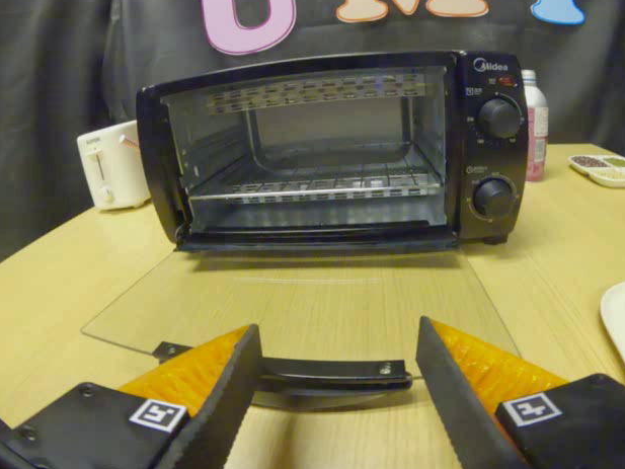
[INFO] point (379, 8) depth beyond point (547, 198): 0.16 m.
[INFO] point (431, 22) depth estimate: 0.55 m.
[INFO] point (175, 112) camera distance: 0.28 m.
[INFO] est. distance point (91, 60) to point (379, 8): 0.83 m.
